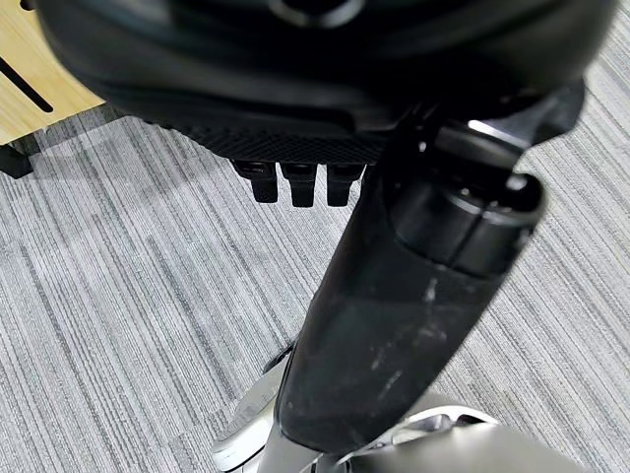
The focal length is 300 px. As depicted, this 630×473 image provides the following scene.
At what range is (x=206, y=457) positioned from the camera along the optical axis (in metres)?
0.516

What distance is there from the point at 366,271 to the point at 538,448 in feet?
0.550

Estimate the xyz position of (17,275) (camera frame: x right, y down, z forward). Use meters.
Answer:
(-0.602, 0.054, 0.563)

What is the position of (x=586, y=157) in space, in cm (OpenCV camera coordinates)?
(67.7, -23.9, 79.4)

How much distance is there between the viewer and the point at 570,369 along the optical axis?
628mm

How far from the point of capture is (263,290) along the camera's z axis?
0.605m

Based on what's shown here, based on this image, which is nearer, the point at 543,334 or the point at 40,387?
the point at 40,387

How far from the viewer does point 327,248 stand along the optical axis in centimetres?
64.4

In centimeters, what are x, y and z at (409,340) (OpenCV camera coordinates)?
(1.6, 1.9, 6.2)

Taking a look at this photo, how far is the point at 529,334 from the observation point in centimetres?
63.9

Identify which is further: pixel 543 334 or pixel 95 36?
pixel 543 334

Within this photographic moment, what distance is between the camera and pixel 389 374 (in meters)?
0.069

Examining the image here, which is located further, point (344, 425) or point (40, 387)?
point (40, 387)

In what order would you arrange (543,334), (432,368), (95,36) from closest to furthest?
1. (95,36)
2. (432,368)
3. (543,334)

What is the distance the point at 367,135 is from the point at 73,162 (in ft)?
2.667

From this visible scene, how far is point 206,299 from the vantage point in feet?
1.930

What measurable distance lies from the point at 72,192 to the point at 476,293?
0.805 meters

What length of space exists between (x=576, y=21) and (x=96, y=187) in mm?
791

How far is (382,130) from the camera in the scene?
6.1 centimetres

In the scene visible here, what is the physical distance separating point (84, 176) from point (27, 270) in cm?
21.2

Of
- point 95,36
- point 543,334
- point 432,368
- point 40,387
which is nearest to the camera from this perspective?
point 95,36

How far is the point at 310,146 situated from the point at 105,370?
0.661m

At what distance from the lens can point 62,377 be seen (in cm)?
52.6
